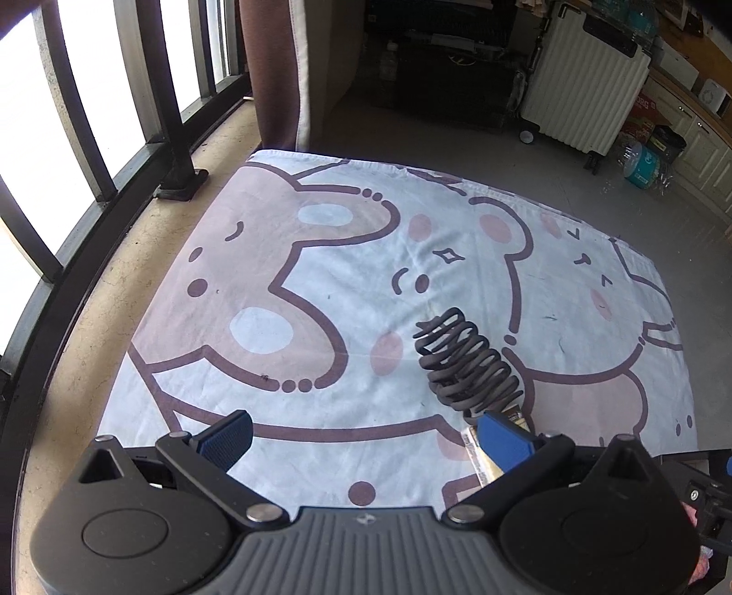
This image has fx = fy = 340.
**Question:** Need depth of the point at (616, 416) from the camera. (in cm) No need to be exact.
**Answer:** 30 cm

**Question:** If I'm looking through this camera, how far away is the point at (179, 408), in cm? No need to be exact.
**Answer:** 27 cm

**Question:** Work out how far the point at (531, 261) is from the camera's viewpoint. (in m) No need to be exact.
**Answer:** 0.39 m

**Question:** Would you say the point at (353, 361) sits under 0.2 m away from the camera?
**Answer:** no

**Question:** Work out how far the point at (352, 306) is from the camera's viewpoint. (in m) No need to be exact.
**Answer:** 0.33 m

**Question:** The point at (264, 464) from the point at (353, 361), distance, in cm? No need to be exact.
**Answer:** 12 cm

